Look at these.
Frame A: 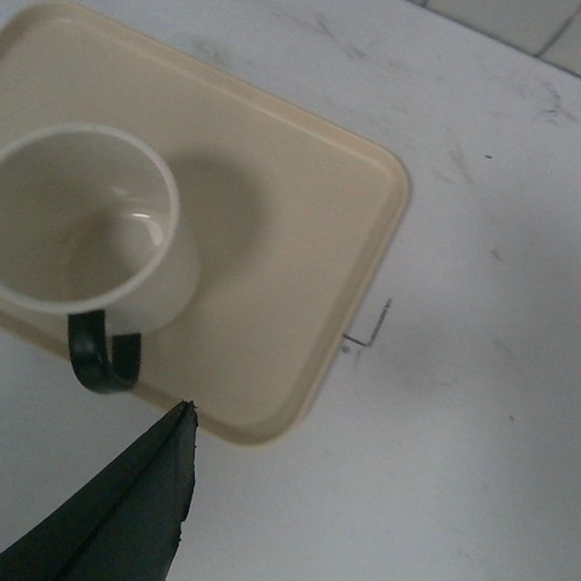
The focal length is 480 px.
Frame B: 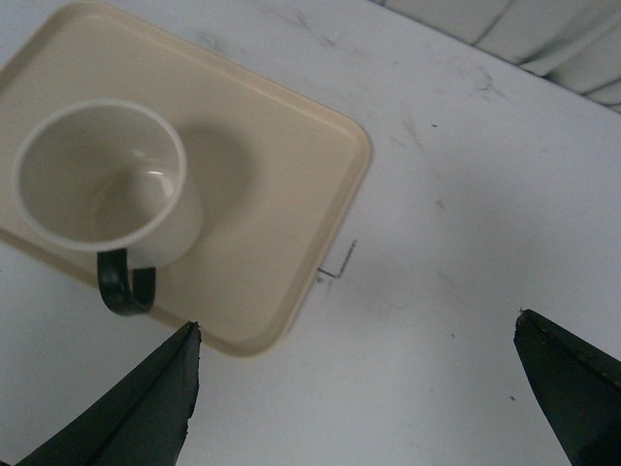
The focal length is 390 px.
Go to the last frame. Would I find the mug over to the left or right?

Left

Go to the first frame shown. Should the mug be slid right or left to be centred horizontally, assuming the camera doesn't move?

Right

